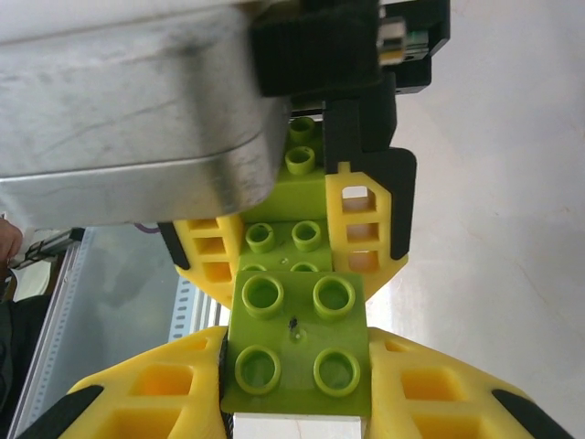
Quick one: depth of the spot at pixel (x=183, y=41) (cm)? 3.4cm
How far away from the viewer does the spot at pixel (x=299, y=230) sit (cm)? 11.9cm
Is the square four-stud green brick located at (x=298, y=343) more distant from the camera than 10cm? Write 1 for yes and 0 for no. 0
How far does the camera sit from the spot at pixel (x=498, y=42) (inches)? 11.3in
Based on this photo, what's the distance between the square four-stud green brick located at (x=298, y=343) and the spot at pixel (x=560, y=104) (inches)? 10.4in
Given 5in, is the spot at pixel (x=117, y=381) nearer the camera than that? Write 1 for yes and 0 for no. 1
